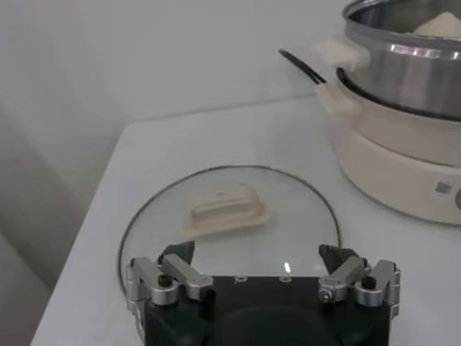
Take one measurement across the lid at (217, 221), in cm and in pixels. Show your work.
Actual size ≈ 27.5 cm
Edges: (132, 221), (336, 221)
Apparent size = 336 − 132 = 204 px
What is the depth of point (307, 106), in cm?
65.7
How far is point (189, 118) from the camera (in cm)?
66.2
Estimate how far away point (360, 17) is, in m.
0.431
